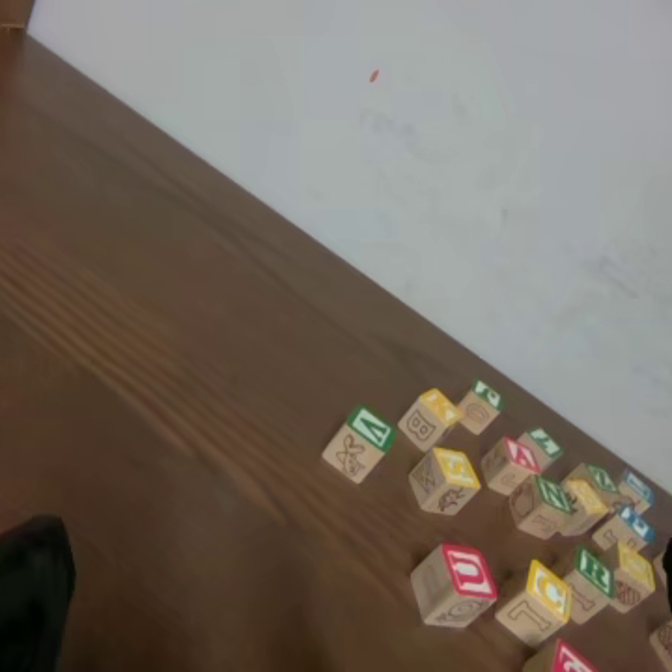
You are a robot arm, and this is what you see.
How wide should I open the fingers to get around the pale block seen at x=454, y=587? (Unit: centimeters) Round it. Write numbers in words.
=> Four centimetres.
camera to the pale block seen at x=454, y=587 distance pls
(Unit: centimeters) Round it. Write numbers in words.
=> Thirty-one centimetres.
